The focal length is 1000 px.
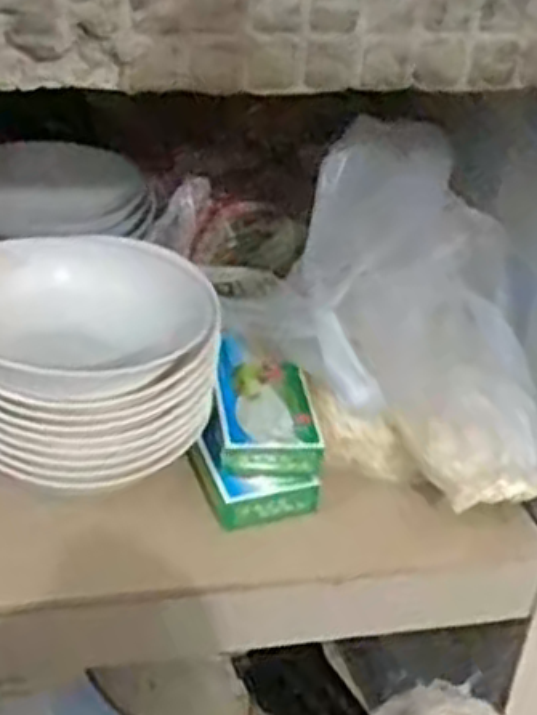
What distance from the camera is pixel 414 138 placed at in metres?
0.724

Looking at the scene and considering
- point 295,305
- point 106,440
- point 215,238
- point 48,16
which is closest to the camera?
point 48,16

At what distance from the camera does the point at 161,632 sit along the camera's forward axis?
2.111ft

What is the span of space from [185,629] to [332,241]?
261mm

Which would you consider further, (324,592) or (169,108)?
(169,108)

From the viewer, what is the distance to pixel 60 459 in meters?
0.616

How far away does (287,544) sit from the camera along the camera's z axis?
65.9 centimetres

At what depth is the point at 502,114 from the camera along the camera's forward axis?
722mm

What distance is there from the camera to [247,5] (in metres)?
0.426

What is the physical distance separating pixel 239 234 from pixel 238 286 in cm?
5.7

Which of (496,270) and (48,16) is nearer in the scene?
(48,16)

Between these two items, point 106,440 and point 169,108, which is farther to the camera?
point 169,108

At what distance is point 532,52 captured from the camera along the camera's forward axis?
0.479m

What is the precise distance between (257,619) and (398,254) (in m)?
0.250

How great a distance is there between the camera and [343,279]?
0.614 meters

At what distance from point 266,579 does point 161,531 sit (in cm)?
7.2

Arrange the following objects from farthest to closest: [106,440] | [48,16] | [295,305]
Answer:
1. [295,305]
2. [106,440]
3. [48,16]

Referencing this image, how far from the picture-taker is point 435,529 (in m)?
0.682

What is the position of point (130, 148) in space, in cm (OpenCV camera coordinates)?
(-11.3, -17.2, 80.4)

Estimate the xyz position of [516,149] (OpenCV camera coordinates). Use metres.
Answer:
(0.176, -0.148, 0.718)

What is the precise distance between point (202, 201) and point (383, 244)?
7.05 inches

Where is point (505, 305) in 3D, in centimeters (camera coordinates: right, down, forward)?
(16.1, -3.7, 70.0)

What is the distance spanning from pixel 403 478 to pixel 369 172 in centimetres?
20.8
